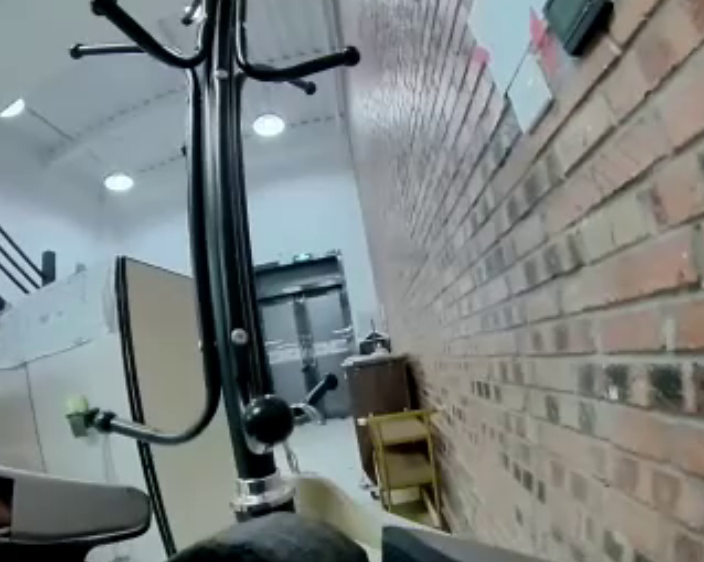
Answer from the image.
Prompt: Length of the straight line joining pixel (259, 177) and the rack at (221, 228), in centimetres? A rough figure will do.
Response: The segment joining pixel (259, 177) and the rack at (221, 228) has a length of 554 cm.

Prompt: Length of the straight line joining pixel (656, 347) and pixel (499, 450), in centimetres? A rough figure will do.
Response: The segment joining pixel (656, 347) and pixel (499, 450) has a length of 57 cm.

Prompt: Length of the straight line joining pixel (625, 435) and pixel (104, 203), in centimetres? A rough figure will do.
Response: The segment joining pixel (625, 435) and pixel (104, 203) has a length of 675 cm.

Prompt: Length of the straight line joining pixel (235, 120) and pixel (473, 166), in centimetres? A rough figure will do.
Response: The segment joining pixel (235, 120) and pixel (473, 166) has a length of 57 cm.

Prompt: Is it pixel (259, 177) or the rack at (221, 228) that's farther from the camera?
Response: Ranking pixel (259, 177) and the rack at (221, 228) by depth, the farther comes out as pixel (259, 177).

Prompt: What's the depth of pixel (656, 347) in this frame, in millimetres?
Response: The estimated depth of pixel (656, 347) from the camera is 258 mm.

